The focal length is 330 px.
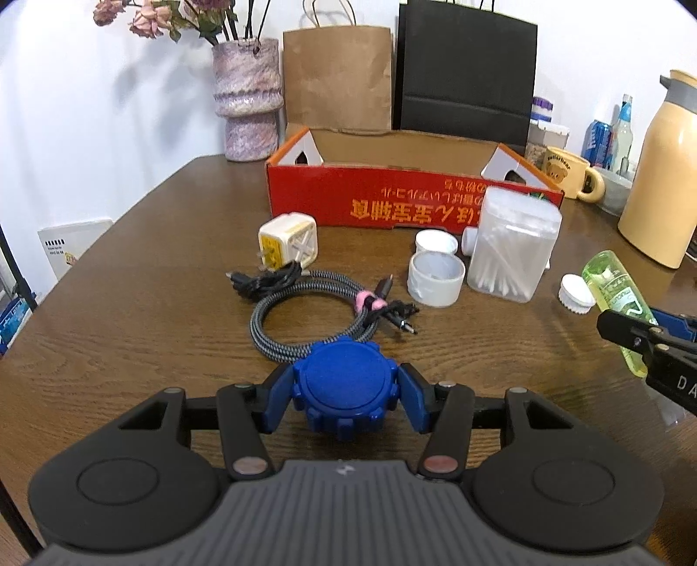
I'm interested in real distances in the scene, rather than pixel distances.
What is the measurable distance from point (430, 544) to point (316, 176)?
316 mm

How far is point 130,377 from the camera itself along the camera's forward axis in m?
0.184

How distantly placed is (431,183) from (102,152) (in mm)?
850

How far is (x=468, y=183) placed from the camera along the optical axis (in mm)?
301

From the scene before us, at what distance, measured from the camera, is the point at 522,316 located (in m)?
0.241

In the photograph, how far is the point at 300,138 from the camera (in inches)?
16.84

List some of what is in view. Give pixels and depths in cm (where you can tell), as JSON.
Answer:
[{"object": "coiled braided cable", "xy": [314, 314]}, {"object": "blue gear-edged round knob", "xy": [344, 385], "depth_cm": 14.1}, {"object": "cream plug adapter", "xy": [290, 246], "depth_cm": 26.0}, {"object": "clear cotton-swab tub", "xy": [514, 253]}, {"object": "open red cardboard box", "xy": [410, 200], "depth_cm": 32.1}, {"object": "wooden table", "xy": [131, 331], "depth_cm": 21.9}]

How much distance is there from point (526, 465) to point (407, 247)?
0.279m

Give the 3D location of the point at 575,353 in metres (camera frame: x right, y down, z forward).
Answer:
(0.179, 0.049, 0.207)

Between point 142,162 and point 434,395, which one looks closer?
point 434,395

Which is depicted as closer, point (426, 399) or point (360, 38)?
point (426, 399)

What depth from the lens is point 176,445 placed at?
0.198 feet

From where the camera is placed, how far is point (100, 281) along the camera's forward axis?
0.271 m

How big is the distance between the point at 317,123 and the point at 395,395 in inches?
22.42

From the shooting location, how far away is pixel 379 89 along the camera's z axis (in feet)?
1.700

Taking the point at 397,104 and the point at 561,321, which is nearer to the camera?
the point at 561,321

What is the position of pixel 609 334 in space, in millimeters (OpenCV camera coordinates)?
(162, 27, 151)

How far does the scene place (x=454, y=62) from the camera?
44.3 cm
